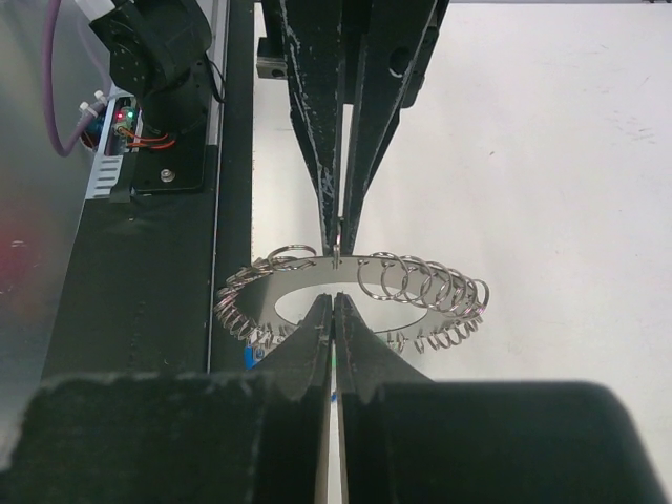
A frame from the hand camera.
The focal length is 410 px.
camera depth of the point at column 175, row 154: 0.431 metres.
the point at column 87, row 74 to the point at column 127, row 231 dist: 0.252 metres.
further back: the point at column 37, row 327 or the point at column 269, row 82: The point at column 269, row 82.
distance between the point at column 175, row 154 and the point at column 330, row 89: 0.337 metres.
closer one (the point at column 330, row 89, the point at column 87, row 74): The point at column 330, row 89.
nearer to lens (the point at column 127, row 231 / the point at column 618, row 117): The point at column 127, row 231.
the point at column 269, row 82 to the point at column 618, row 117 straight line: 0.438 metres.
